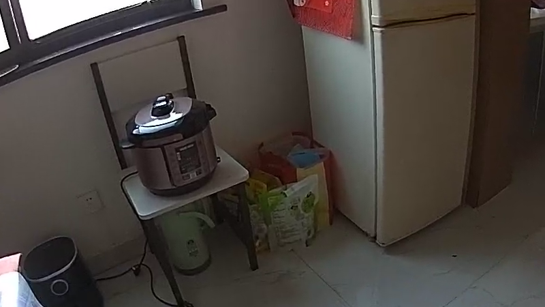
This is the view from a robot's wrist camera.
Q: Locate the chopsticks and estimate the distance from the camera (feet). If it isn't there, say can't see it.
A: can't see it
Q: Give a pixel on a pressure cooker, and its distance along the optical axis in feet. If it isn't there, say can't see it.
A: (172,145), 4.0 feet
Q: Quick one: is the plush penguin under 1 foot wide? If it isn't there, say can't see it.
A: can't see it
